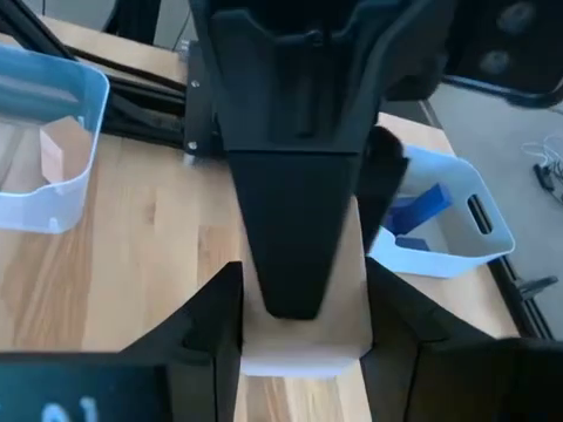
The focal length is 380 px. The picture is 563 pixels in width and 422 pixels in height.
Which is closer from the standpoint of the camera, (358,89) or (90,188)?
(358,89)

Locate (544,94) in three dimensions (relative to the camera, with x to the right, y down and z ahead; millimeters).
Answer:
(90, -40, 137)

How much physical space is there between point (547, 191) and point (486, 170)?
0.55 m

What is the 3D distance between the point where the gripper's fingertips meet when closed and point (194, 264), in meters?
0.26

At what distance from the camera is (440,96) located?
305.9cm

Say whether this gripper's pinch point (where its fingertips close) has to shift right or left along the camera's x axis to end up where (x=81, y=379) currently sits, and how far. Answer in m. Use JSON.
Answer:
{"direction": "left", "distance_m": 0.021}

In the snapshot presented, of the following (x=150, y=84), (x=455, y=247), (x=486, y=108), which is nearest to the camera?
(x=150, y=84)

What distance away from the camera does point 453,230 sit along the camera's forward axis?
514mm

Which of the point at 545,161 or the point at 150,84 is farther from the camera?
the point at 545,161

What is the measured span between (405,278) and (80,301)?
13.84 inches

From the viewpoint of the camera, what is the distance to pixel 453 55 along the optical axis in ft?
0.46

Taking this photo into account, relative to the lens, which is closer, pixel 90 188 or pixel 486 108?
pixel 90 188

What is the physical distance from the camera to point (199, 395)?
0.196 ft

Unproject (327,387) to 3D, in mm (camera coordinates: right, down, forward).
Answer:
(41, 158, 344)

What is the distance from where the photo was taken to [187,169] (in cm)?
42.0

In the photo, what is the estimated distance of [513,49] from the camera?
130 mm

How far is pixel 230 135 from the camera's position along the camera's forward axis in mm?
82

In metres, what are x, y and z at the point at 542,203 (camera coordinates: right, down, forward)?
(1.769, -0.051, 2.717)

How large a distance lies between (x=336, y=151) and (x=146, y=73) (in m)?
0.45

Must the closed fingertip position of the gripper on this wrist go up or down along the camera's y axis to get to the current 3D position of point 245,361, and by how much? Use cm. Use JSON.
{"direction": "down", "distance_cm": 1.8}

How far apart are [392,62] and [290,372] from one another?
3.10 inches

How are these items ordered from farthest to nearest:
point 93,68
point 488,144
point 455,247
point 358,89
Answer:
point 488,144
point 455,247
point 93,68
point 358,89

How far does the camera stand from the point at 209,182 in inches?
16.60

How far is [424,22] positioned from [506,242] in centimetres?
44.4

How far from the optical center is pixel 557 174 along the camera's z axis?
3.04 m

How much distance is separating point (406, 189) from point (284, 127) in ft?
1.54

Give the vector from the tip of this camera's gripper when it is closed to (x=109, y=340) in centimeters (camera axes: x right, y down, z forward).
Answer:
(-13.7, 8.2, 17.7)
